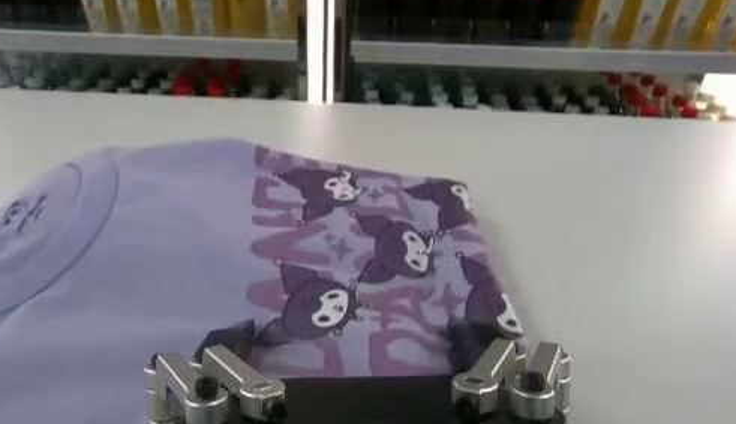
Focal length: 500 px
The folded T-shirt at (126,289): more than 100 millimetres from the lens or not? Yes or no?
yes
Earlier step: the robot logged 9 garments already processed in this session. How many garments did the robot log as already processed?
9 garments
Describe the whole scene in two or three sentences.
A light purple shirt lies on a white tabletop, with dark-hooded, white-faced cartoon characters printed on part of it. A metal and black gripper reaches in from the bottom of the view. Behind the table are shelves lined with rows of bottle-like items, some with red tops and some yellow.
Is the surface at (162,213) nearer to the point the photo was taken from than the surface at (433,72)? Yes or no?
yes
Range to the surface at (143,286)?
241 millimetres
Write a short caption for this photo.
Robot gripper at a purple cartoon-print shirt
